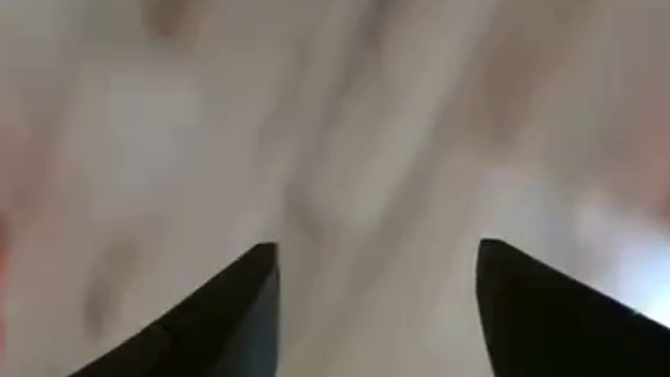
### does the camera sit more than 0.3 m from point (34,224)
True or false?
false

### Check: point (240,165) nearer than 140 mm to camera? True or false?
false

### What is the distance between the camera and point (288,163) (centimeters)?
23.4 cm

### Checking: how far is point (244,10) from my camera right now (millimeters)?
210 mm

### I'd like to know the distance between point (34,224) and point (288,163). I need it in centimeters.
10.0 cm

